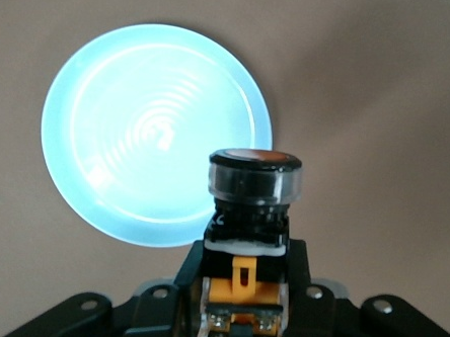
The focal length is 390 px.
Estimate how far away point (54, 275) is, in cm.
35.5
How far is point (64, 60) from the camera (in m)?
0.322
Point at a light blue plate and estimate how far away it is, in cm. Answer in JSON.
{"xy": [152, 97], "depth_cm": 32.6}
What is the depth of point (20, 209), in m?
0.343
